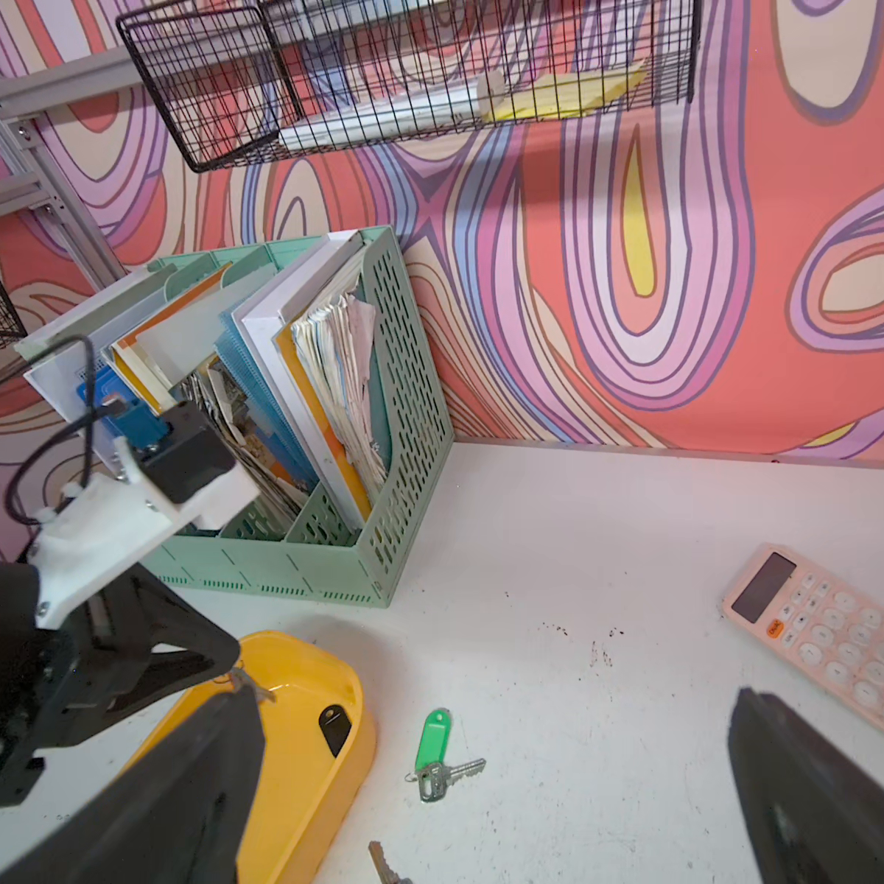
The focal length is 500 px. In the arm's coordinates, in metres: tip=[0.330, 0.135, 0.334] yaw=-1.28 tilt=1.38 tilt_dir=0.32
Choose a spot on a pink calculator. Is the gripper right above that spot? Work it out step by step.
Pink calculator: pixel (863, 652)
Spot straight below the gripper: below the image
Gap right in the image ≈ 0.234 m
Gap up in the image ≈ 0.170 m
Image right, in the arm's axes = (cos(yaw), sin(yaw)) = (cos(-1.28), sin(-1.28)) = (0.287, -0.958)
Image up, in the arm's axes = (-sin(yaw), cos(yaw)) = (0.958, 0.287)
Move = gap right * image right + gap up * image up = 0.234 * (0.287, -0.958) + 0.170 * (0.958, 0.287) = (0.230, -0.175) m
Goal = tip + move = (0.330, 0.135) + (0.230, -0.175) = (0.560, -0.040) m
Distance to move = sqrt(0.230^2 + (-0.175)^2) = 0.289 m
Lined up (within 0.02 m)? 0.289 >= 0.02, so no
